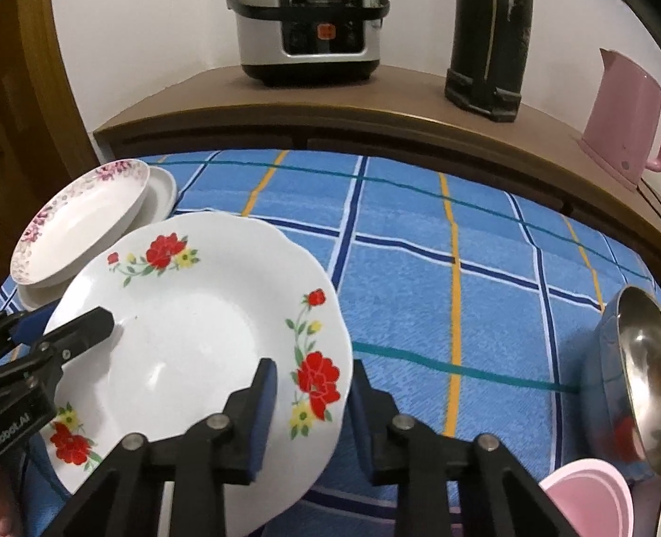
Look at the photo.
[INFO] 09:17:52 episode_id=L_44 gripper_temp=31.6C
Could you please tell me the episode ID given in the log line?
L_44
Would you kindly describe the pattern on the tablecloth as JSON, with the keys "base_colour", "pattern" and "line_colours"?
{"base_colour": "blue", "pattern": "checked", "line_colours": ["yellow", "green", "white", "navy"]}
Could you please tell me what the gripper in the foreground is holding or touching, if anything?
A white floral plate
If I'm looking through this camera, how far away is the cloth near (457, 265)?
18.9 cm.
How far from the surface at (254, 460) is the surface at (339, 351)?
5.8 cm.
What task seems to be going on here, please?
Handling dishes on a table
